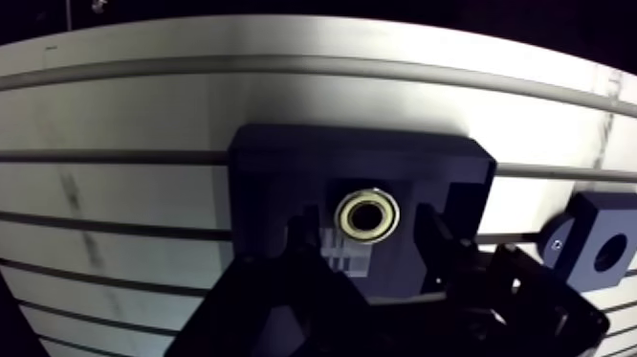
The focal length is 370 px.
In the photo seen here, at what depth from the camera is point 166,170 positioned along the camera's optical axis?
0.626 feet

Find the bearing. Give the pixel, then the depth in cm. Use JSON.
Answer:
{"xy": [367, 213], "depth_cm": 18.4}

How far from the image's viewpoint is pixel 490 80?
0.179 m

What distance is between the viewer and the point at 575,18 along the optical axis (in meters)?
0.156

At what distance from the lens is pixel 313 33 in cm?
16.2

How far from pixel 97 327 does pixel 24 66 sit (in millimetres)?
219

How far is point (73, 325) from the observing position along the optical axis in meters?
0.255

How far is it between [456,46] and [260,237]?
0.478 ft

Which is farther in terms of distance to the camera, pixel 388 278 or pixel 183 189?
pixel 388 278

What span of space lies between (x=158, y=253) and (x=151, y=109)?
0.312 ft

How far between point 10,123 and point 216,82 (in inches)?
5.75

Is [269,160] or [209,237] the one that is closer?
[269,160]

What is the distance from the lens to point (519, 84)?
179 millimetres

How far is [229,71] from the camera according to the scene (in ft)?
0.561

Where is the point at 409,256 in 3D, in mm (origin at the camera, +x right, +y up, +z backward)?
(55, -47, -214)

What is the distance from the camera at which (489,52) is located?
16.6 centimetres

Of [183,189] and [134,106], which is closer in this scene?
[134,106]

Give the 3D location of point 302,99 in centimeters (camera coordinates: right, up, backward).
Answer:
(-0.8, 3.9, -17.6)
